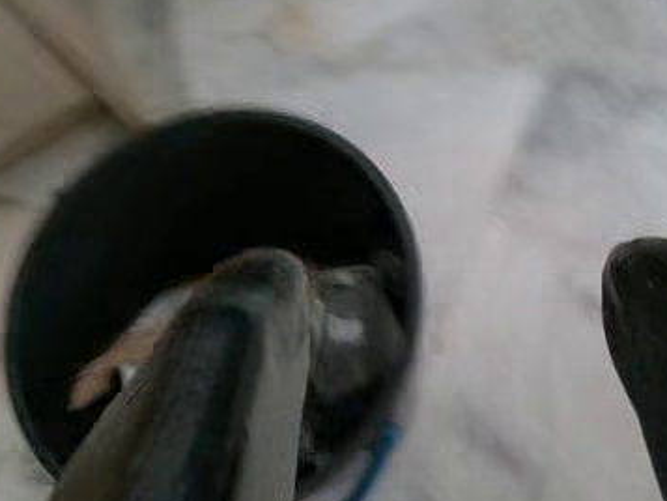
Depth reading at pixel (628, 331)? Answer in mm. 89
What's the distance from my viewpoint to pixel (503, 410)? Answer in mm. 705
How distant is pixel (567, 51) from pixel (512, 167)? Answer in mm. 142
distance from camera to pixel (512, 167)? Answer in mm. 778
What's the distance from my viewpoint to pixel (567, 51)? Answer in mm. 802
Say the depth of pixel (477, 363). Answer in mm. 724
am i right that pixel (107, 28) is further from camera than pixel (516, 47)
Write 1 for yes and 0 for no. 1
